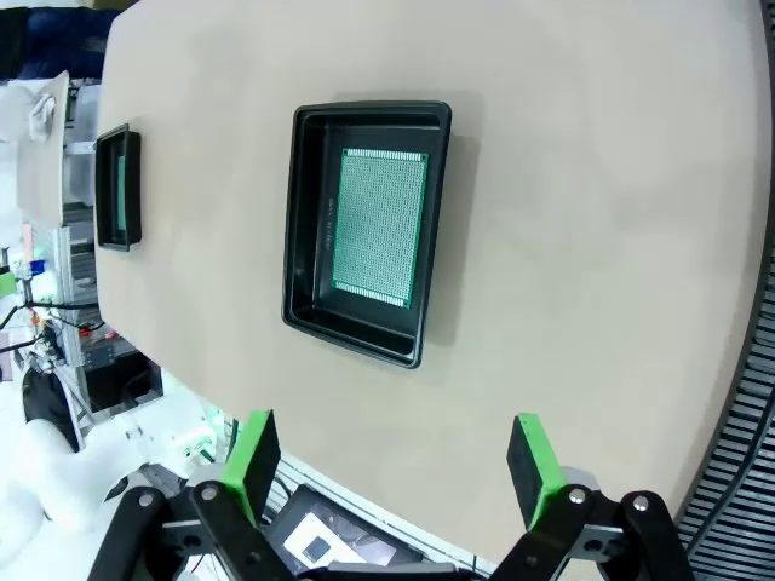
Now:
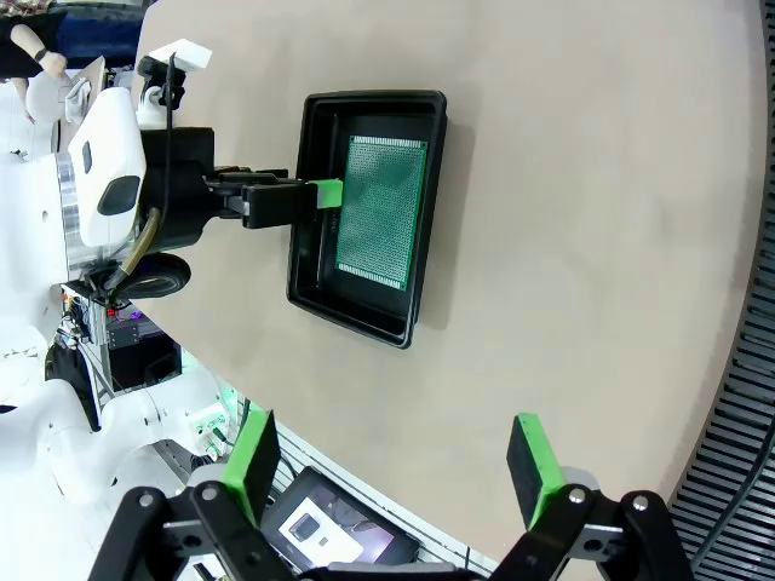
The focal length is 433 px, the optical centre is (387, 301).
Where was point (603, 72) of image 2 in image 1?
[610, 81]
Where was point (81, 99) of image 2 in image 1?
[46, 116]
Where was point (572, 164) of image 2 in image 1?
[580, 175]
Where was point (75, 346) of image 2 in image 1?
[51, 370]
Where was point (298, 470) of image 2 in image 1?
[292, 489]
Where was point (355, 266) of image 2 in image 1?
[354, 285]
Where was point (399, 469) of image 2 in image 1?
[408, 487]
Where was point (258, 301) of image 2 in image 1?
[248, 323]
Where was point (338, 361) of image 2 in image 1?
[338, 381]
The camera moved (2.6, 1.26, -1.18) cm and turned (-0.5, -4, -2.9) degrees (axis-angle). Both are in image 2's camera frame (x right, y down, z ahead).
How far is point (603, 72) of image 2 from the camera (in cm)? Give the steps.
In image 1: (610, 81)
Lens distortion: too large to triangulate
Depth ≈ 22.5 cm
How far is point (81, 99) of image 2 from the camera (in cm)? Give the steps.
In image 1: (46, 116)
Lens distortion: too large to triangulate
Depth ≈ 127.2 cm
